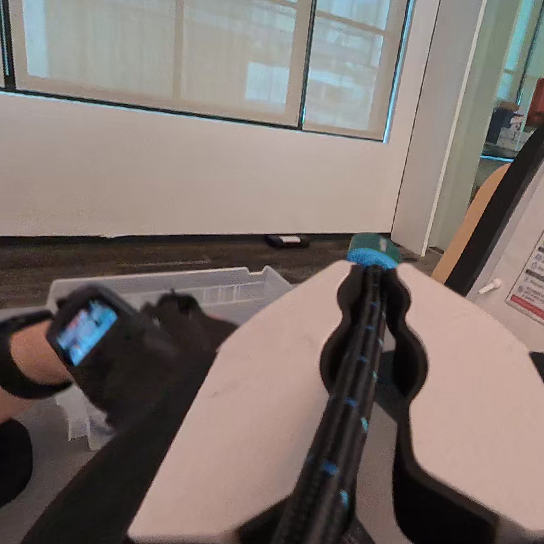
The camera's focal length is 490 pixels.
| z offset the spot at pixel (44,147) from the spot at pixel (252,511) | 273.3 centimetres. |
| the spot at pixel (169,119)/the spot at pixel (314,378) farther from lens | The spot at pixel (169,119). |
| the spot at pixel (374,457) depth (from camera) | 54.2 centimetres. |
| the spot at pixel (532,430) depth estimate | 7.0 centimetres. |
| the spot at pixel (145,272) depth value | 279.0 centimetres. |
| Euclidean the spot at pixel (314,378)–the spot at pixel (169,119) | 306.1 centimetres. |
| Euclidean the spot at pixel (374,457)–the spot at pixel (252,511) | 52.4 centimetres. |
